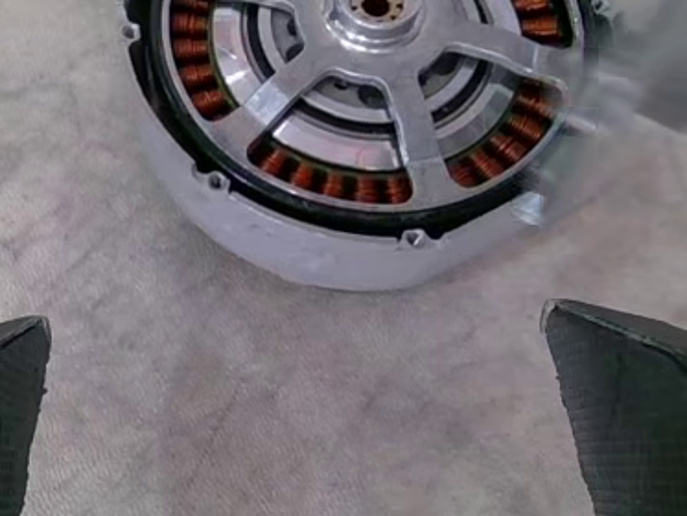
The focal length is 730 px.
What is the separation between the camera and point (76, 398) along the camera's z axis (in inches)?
5.42

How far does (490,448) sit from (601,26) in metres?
0.082

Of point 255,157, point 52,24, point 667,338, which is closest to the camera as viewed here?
point 667,338

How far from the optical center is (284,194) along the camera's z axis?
12.9 centimetres

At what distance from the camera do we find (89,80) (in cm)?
16.3

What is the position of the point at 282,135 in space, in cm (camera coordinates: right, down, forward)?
(-1.1, -2.2, 13.3)

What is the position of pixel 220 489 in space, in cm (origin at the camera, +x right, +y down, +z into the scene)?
(-2.4, 4.4, 13.6)

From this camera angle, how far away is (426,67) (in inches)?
5.46

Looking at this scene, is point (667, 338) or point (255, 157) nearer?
point (667, 338)

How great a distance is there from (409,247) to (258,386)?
42 millimetres

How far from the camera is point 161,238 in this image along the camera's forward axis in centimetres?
15.1

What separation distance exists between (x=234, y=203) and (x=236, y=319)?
0.099 ft

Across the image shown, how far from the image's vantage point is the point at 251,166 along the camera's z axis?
5.06 inches

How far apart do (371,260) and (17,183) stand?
0.080m

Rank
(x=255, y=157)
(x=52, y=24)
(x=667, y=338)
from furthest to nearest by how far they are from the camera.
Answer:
1. (x=52, y=24)
2. (x=255, y=157)
3. (x=667, y=338)

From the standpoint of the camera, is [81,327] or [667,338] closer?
[667,338]

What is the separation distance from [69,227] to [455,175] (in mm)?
80

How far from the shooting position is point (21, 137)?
156 millimetres

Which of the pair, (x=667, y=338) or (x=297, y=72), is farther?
(x=297, y=72)

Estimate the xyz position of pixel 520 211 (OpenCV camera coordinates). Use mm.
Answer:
(30, -8, 135)

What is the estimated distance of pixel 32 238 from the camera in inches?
5.85

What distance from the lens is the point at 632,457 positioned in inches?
3.34

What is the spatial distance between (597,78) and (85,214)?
10.4 centimetres
